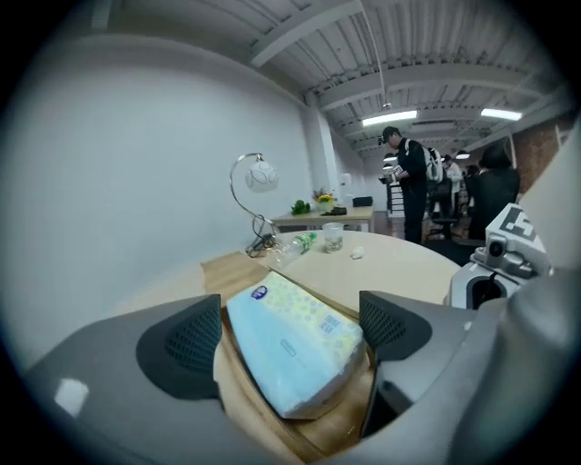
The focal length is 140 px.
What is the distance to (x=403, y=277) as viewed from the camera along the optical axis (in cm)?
25.3

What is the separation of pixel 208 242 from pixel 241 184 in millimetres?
620

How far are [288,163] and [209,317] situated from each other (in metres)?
1.97

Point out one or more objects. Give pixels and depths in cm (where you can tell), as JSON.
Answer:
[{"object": "box wall", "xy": [231, 265], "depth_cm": 30.1}, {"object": "tissue pack", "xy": [290, 340]}]

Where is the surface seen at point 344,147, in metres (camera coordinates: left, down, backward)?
(-1.562, -2.474, -3.608)

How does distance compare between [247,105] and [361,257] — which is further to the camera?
[247,105]

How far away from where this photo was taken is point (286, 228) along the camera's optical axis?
4.991ft

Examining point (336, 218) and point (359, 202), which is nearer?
point (336, 218)

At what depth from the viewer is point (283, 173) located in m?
1.71

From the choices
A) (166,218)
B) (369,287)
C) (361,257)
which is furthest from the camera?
(166,218)

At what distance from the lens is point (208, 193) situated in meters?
1.00

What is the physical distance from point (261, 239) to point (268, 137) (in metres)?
1.50

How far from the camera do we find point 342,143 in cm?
350.2

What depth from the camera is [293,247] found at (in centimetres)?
43.9

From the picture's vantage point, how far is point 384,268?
0.30 m

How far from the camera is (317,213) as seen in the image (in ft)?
4.53

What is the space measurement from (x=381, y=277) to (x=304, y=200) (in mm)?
1905

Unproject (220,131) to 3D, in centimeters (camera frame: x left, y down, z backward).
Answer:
(66.2, -90.8, -101.3)
